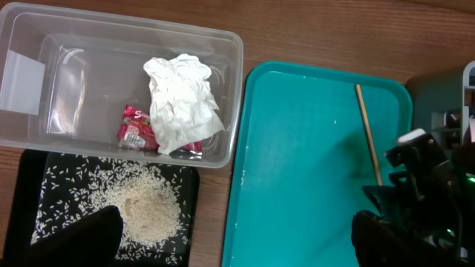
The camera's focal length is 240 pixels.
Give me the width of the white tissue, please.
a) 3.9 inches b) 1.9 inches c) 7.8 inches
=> a
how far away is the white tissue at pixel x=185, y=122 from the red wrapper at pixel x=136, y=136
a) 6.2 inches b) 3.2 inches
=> b
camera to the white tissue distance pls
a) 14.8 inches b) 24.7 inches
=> a
